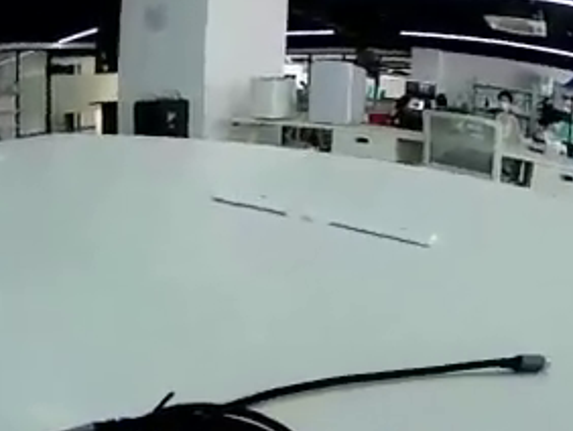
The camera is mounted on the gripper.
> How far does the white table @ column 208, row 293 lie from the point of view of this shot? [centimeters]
30.2 cm
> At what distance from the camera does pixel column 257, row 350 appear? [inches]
9.2 in
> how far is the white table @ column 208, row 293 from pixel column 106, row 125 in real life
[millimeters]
3976 mm
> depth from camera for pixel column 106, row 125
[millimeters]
3796 mm
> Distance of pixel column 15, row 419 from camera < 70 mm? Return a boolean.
false
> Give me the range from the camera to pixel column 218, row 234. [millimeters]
435 mm
